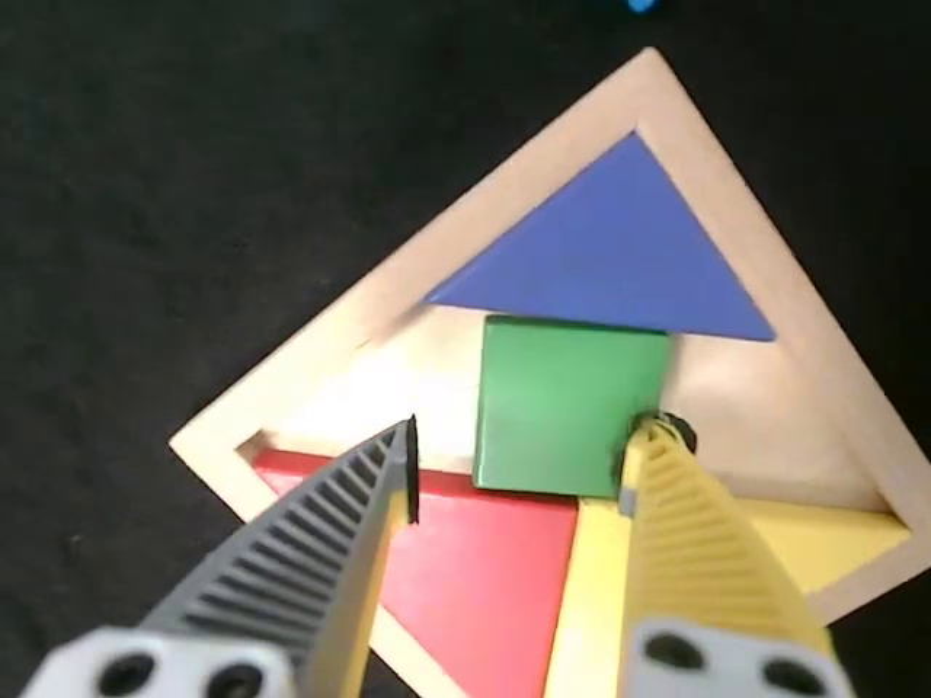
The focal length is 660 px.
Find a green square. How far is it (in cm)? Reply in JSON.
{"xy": [563, 384], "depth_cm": 12.9}
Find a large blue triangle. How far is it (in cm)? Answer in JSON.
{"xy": [616, 253], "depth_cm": 12.0}
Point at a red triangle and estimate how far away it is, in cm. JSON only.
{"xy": [473, 575], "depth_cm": 14.5}
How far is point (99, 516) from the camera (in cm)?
15.4
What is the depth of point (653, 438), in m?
0.121
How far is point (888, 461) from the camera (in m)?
0.129
